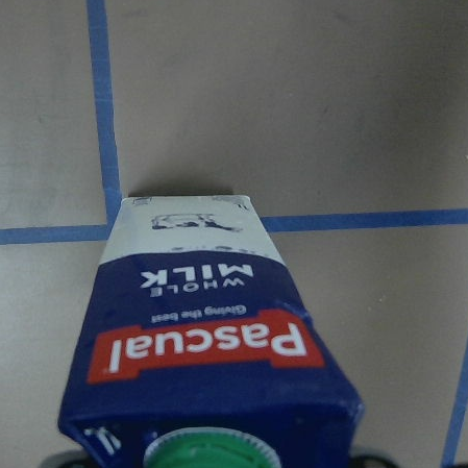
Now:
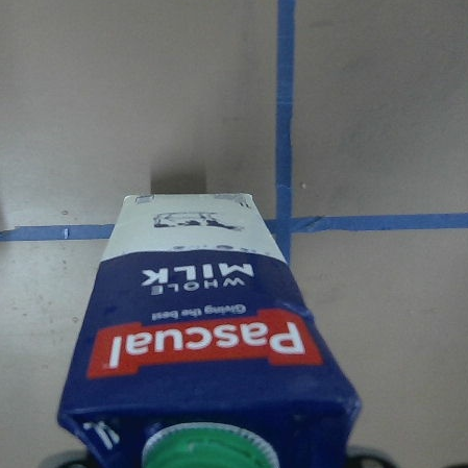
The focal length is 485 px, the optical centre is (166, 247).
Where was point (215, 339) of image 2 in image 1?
moved
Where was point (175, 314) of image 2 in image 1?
moved
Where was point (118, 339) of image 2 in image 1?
moved
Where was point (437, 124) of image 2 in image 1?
[263, 123]
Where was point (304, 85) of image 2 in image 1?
[120, 83]
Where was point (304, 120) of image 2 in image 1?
[124, 120]
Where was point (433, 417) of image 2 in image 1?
hidden
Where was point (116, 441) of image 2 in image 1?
moved
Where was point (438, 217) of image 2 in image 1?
[273, 220]
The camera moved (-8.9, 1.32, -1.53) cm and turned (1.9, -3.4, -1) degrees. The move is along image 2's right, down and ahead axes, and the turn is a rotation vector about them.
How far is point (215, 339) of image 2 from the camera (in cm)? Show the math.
Same point in image 1: it moved, so can't triangulate
Depth: about 13.2 cm
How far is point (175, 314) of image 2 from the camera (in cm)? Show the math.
Same point in image 1: it moved, so can't triangulate
Depth: about 14.5 cm
